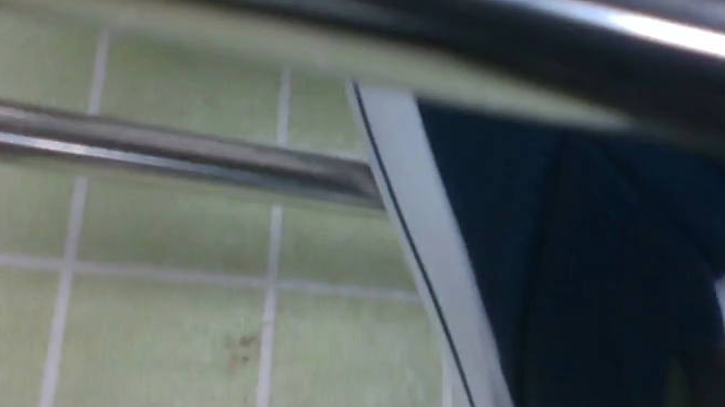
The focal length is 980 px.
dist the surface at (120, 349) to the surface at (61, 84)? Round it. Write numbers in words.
Seven centimetres

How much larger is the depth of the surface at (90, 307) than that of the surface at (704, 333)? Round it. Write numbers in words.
Twelve centimetres

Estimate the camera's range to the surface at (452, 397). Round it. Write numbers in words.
Twenty-six centimetres

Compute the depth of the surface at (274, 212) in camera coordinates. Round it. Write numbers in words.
Twenty-seven centimetres

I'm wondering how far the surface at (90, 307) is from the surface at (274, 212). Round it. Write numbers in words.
Five centimetres

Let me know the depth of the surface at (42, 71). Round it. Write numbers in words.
Twenty-seven centimetres

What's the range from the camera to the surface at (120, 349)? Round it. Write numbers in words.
Twenty-five centimetres

